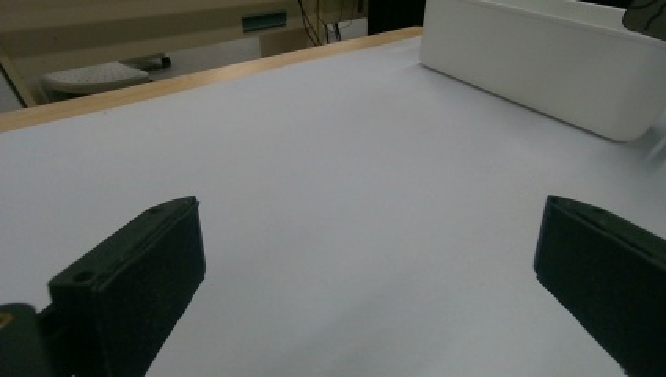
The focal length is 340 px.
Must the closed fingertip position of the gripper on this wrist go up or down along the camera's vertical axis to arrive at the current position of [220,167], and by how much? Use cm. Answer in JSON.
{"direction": "up", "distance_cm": 2.5}

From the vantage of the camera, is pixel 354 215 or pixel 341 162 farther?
pixel 341 162

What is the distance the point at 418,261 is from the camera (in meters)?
0.214

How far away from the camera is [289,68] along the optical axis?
44.8 cm

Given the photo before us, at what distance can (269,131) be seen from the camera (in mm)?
327

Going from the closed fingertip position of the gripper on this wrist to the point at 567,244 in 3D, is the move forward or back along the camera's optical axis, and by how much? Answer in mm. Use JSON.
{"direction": "back", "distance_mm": 31}

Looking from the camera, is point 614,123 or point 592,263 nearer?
point 592,263

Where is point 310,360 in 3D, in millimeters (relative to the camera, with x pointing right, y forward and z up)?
(-11, 165, -83)

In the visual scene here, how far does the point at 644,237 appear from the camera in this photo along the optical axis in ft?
0.229

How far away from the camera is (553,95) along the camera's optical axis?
34.7 centimetres

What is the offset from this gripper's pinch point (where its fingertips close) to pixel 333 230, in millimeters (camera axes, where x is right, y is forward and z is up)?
(-9, 118, -21)

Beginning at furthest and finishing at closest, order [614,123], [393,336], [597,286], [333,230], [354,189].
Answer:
1. [614,123]
2. [354,189]
3. [333,230]
4. [393,336]
5. [597,286]

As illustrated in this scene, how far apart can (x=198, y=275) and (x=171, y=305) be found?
0.012 m

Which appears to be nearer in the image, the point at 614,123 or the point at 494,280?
the point at 494,280

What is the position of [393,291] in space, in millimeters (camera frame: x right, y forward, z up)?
(35, 196, -59)

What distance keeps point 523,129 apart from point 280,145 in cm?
24.3

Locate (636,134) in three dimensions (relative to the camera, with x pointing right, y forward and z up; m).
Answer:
(0.285, 0.317, 0.051)

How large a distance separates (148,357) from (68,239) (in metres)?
0.200

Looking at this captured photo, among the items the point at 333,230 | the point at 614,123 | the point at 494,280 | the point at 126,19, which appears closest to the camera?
the point at 494,280

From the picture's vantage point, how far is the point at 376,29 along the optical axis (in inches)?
57.41

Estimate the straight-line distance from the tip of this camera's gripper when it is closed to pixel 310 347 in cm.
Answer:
9.4

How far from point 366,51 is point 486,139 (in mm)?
260

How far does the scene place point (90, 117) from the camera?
33.6 cm

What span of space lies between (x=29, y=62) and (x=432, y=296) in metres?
1.441

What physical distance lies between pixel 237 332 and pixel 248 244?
5.9cm

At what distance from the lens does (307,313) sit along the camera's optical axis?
0.603 feet

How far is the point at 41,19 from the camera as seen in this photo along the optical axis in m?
1.057
